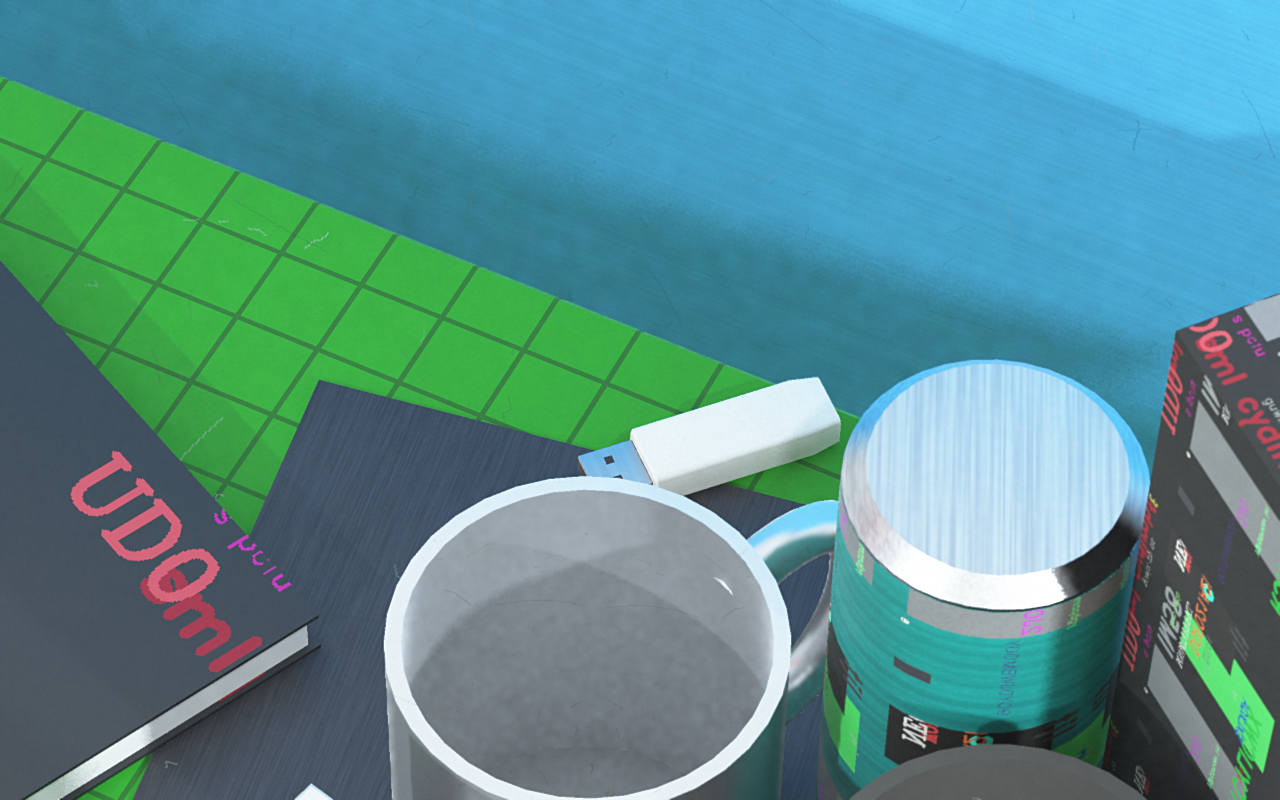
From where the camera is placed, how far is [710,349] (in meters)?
1.30

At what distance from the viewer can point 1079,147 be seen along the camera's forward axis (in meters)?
1.16

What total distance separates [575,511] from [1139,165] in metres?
0.34

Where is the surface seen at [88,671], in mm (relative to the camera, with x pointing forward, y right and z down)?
(913, -108, 53)

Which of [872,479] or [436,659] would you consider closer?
[872,479]

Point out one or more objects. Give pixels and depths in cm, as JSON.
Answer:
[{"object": "USB stick", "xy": [723, 439], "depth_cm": 95.3}]

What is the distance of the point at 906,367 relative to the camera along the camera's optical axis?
1.26m

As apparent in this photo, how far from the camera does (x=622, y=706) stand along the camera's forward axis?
90.0 cm

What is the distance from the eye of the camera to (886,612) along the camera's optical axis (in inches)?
31.31

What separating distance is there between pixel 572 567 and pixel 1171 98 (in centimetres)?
32.1

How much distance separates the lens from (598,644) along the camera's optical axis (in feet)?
2.90

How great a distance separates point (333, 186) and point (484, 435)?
14.61 inches

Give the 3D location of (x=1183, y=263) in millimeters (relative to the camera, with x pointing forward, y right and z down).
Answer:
(1177, 137, -34)

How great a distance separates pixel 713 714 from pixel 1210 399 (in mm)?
176

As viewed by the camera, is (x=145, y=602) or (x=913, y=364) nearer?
(x=145, y=602)

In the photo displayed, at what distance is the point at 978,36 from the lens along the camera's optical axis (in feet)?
3.77

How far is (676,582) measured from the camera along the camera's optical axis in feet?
2.83

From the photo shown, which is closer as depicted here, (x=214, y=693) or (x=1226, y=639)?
(x=1226, y=639)
